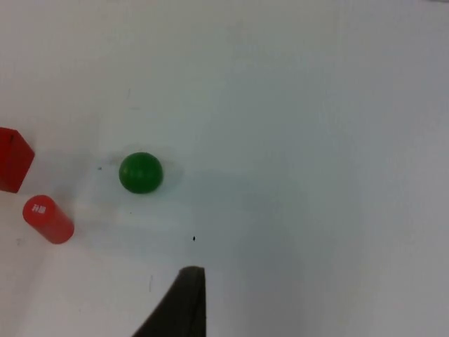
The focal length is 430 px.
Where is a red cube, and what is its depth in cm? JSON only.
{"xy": [16, 152], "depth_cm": 44.3}
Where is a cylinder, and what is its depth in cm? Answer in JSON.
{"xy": [44, 215], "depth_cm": 38.8}
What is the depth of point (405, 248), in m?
0.444
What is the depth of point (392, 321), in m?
0.411
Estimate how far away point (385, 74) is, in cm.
54.7
